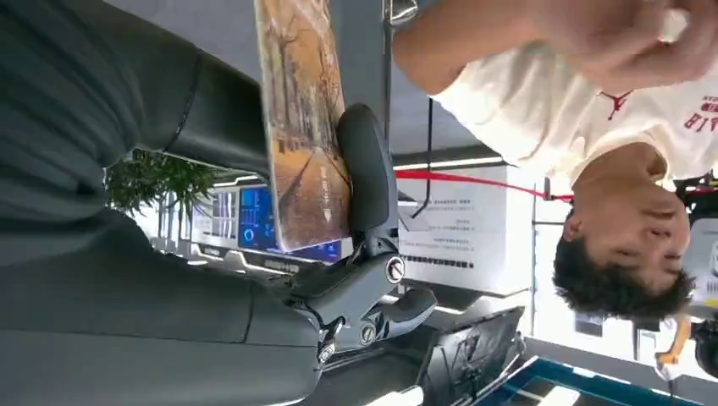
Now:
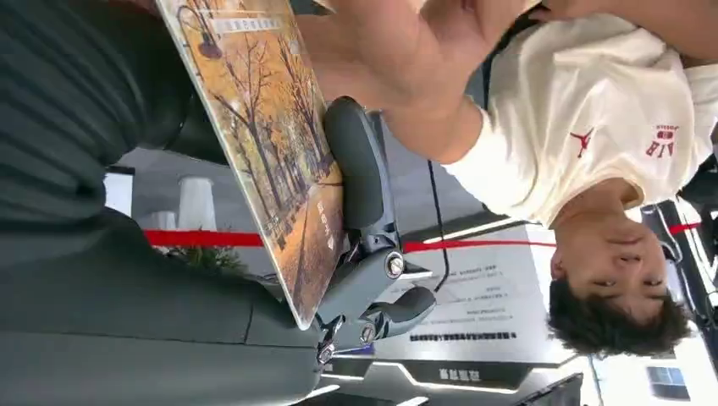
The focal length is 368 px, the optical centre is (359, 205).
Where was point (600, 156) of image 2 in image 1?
[634, 121]
